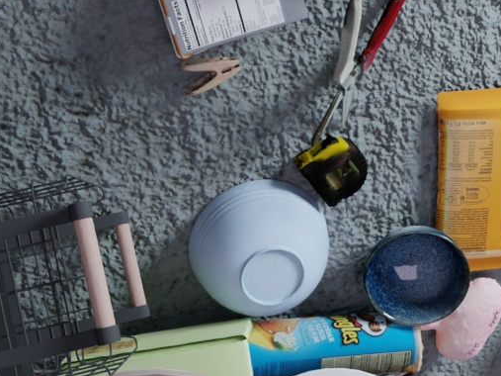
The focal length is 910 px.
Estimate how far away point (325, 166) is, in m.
0.917
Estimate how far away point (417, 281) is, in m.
0.963
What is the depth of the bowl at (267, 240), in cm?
93.4
